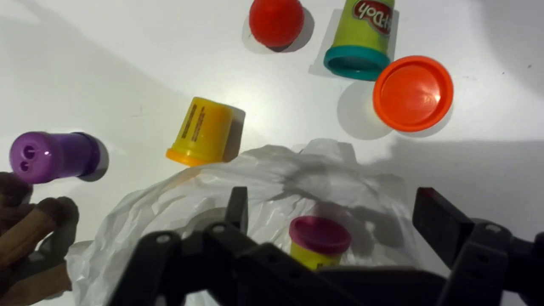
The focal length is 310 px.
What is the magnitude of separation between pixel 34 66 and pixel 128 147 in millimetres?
136

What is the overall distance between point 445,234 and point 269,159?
0.355 ft

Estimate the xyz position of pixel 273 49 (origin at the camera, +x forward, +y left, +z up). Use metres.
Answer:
(0.282, 0.000, 0.096)

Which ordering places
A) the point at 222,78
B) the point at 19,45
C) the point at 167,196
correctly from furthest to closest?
the point at 19,45
the point at 222,78
the point at 167,196

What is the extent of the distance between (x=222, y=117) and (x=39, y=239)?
212mm

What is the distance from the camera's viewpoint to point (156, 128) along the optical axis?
0.31m

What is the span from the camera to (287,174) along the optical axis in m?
0.20

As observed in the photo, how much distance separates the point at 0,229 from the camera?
312mm

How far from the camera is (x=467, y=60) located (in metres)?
0.26

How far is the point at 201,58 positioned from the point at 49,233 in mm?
226

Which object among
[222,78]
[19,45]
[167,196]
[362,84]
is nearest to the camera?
[167,196]

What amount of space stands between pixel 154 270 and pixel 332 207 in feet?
0.63

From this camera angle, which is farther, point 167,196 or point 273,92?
point 273,92

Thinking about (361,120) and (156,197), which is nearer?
(156,197)

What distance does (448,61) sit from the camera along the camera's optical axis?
0.847ft

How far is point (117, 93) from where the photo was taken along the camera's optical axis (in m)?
0.31

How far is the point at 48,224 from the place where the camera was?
0.30 metres

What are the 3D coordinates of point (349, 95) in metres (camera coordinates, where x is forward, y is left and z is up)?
(0.274, -0.067, 0.052)

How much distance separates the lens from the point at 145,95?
306 millimetres

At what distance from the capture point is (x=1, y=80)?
0.34 m

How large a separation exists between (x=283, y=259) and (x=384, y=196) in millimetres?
136

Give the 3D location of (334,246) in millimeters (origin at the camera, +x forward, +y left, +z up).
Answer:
(238, -47, -70)

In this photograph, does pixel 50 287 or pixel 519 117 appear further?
pixel 50 287
